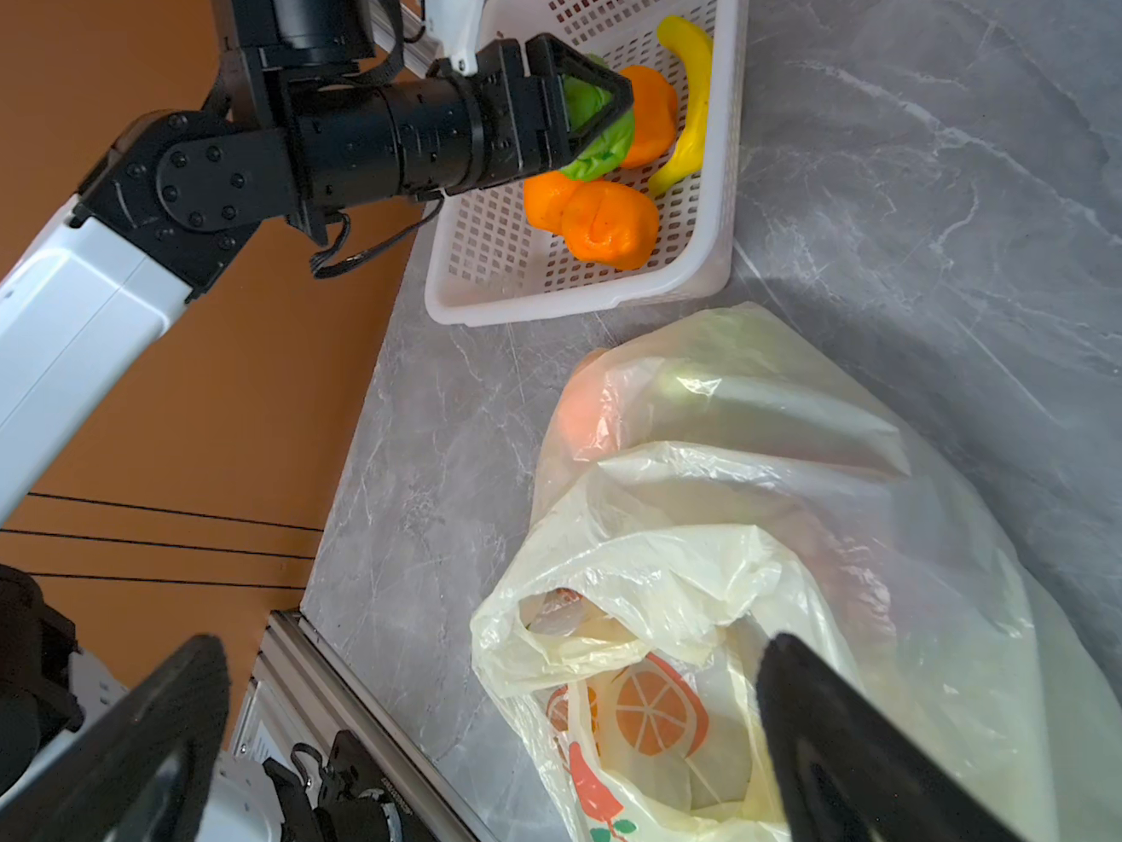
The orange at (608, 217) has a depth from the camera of 17 inches.
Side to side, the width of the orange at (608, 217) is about 3 inches.
